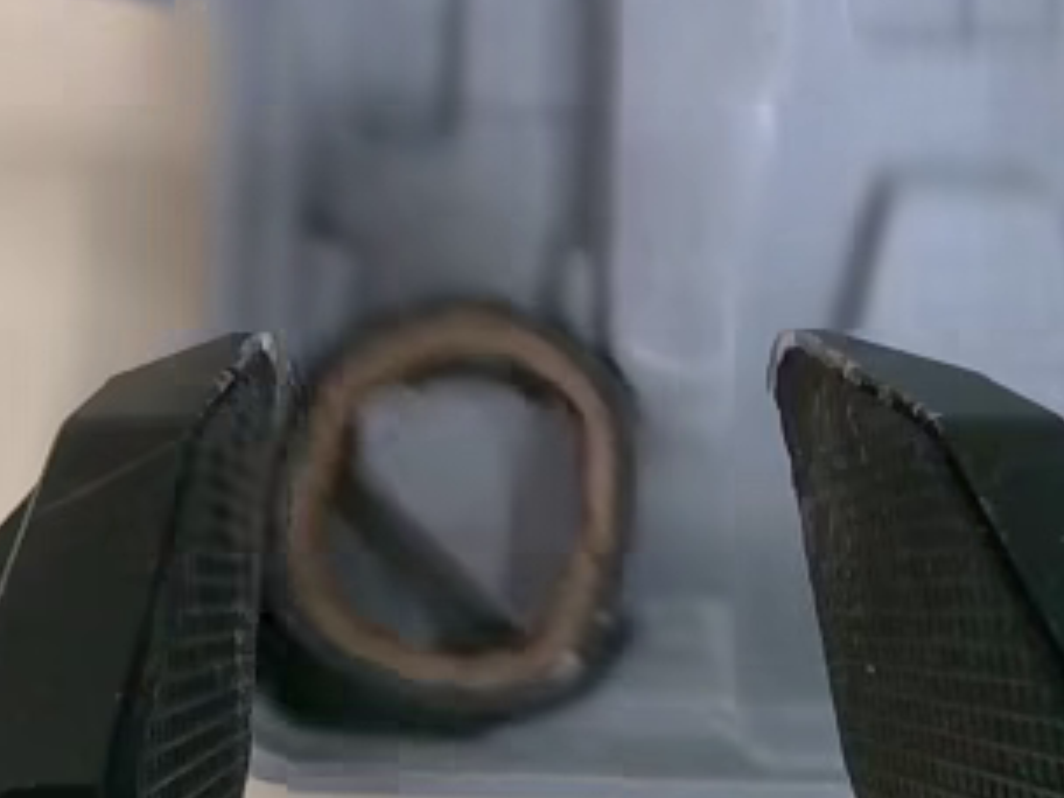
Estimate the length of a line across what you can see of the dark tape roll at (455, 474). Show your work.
Real size ~ 4.4 cm
Edge pixels: (434, 725), (470, 303)
Size in the image = sqrt((470 - 434)**2 + (725 - 303)**2) = 424 px
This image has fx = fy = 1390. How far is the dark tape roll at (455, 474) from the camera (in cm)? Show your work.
Depth = focal length * real size / size in the image = 1390 * 4.4 / 424 = 14.4 cm
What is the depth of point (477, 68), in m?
0.159
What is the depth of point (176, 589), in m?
0.071
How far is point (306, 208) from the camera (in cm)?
15.4
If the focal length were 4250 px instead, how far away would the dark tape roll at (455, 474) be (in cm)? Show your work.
Depth = focal length * real size / size in the image = 4250 * 4.4 / 424 = 44.1 cm
